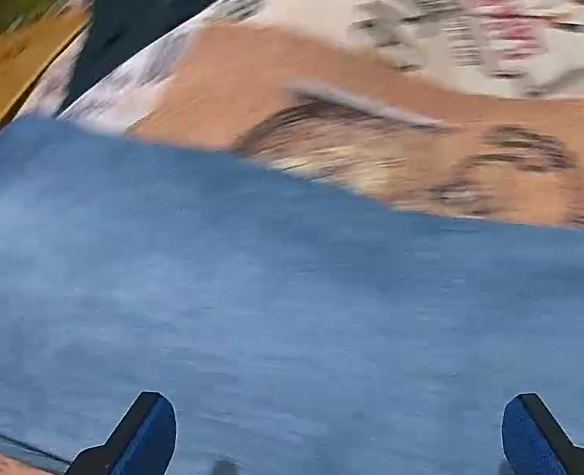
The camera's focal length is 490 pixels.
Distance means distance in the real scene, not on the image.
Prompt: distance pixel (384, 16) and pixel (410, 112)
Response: about 12.1 cm

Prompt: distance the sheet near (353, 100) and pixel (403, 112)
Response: about 3.9 cm

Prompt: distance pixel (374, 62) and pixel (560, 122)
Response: about 15.3 cm

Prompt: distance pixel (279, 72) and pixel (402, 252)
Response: about 20.2 cm

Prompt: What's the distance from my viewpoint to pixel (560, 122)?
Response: about 31.6 cm

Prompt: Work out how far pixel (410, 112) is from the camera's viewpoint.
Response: about 35.4 cm

